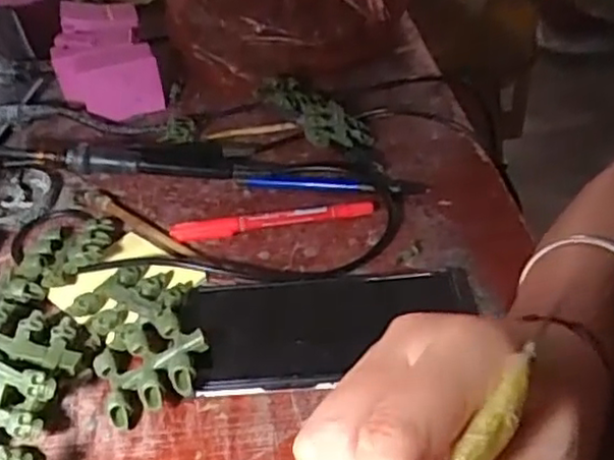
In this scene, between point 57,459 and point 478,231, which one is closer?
point 57,459

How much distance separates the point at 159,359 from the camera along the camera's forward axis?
36.8 centimetres

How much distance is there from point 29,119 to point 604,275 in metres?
0.453

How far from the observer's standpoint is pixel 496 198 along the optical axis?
0.487m

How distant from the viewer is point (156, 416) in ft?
1.178

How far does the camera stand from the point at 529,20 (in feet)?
3.642

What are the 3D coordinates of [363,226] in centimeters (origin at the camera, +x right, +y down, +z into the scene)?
(3.8, -0.3, 46.9)

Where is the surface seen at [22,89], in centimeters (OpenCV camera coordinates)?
(-25.6, -12.7, 59.8)

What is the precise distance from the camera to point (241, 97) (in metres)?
0.623

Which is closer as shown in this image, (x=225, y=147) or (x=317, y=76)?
(x=225, y=147)

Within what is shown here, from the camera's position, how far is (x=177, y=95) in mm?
623

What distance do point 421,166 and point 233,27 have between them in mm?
209

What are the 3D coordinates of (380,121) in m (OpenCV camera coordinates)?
(0.060, -0.089, 0.561)

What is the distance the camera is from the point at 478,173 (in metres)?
0.510

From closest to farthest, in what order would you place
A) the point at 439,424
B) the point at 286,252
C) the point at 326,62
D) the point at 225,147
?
the point at 439,424 → the point at 286,252 → the point at 225,147 → the point at 326,62

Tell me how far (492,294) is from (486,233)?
6.0 cm

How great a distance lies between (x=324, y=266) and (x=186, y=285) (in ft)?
0.294

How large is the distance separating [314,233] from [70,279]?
0.539 ft

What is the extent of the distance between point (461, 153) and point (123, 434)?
326 millimetres

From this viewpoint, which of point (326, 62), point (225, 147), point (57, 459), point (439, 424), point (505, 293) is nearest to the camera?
point (439, 424)

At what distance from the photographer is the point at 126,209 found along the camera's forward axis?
19.62 inches

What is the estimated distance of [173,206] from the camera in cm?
50.3

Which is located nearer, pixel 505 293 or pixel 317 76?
pixel 505 293
